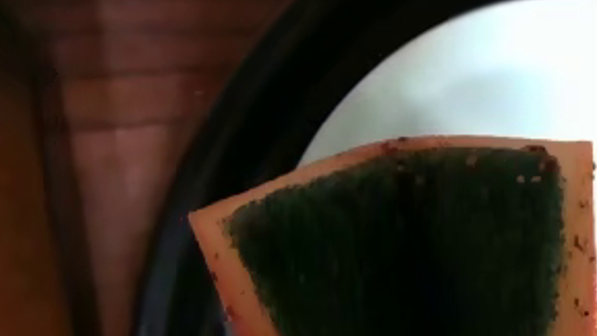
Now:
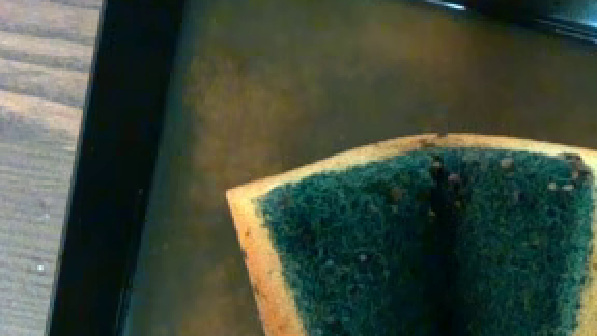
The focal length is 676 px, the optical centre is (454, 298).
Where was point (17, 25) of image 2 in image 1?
out of view
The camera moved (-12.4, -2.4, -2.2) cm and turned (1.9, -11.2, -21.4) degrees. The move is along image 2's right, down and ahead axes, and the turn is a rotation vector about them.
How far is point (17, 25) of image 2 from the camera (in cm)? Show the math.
In image 1: out of view, so can't triangulate
Depth ≈ 23.0 cm
